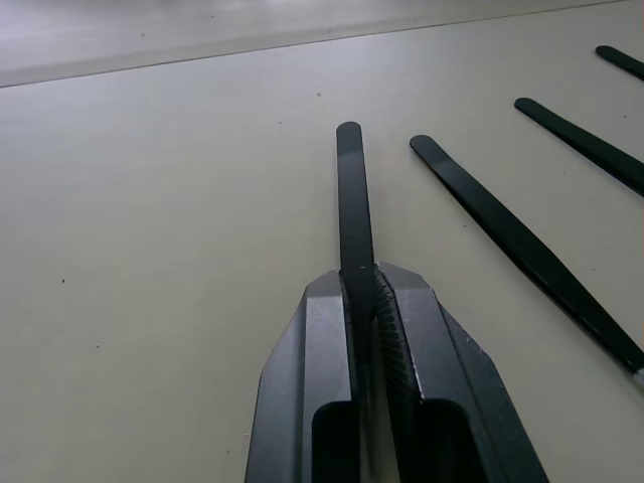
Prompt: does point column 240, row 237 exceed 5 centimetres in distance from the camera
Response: yes

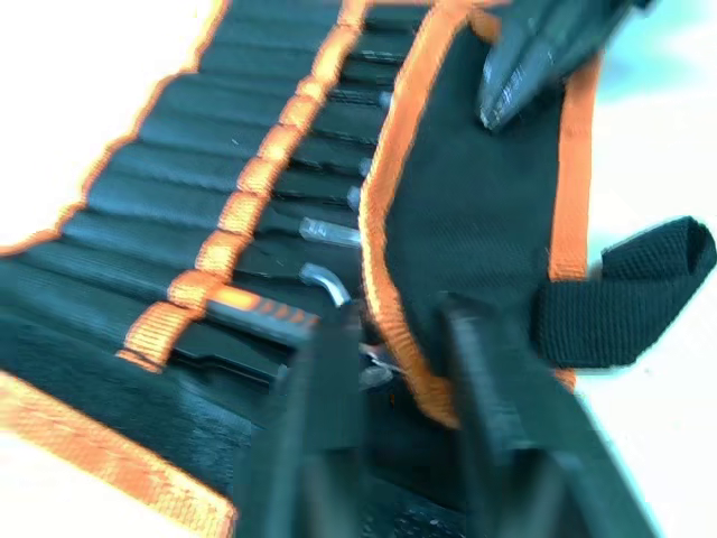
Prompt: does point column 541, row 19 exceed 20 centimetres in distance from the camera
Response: no

